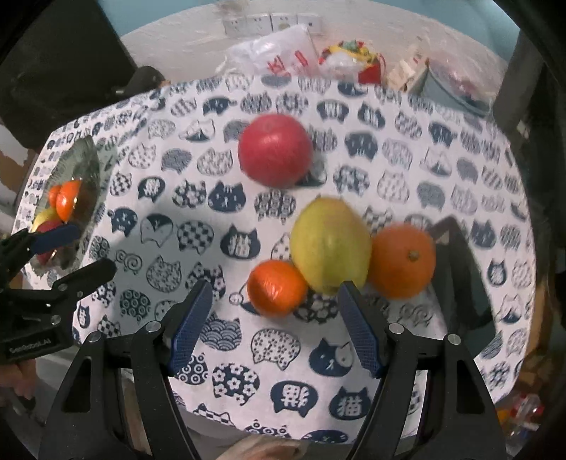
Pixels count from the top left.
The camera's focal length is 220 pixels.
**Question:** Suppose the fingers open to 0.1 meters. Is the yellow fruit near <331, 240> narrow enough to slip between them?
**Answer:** yes

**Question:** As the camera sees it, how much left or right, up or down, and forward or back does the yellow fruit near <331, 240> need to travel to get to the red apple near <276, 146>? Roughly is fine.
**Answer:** left: 0.04 meters, up: 0.08 meters and forward: 0.03 meters

